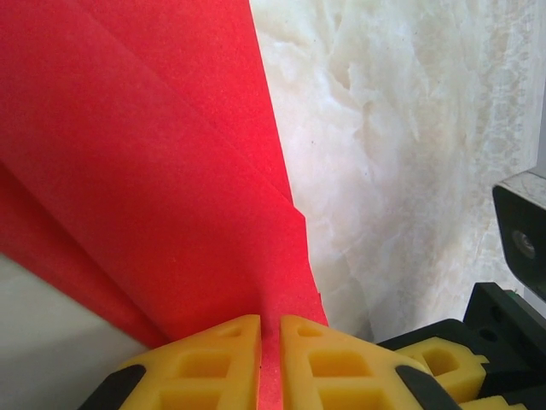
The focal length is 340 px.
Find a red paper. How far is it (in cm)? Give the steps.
Location: (194, 234)
Edge pixels: (91, 257), (214, 131)
Size in pixels = √((214 - 91)² + (257 - 131)²) = 176 px
True size ≈ 3.4 cm
Distance from the camera = focal length × true size / size in pixels = 340 × 3.4 / 176 = 6.6 cm
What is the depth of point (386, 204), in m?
0.153
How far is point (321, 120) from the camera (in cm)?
11.3
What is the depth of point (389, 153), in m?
0.151
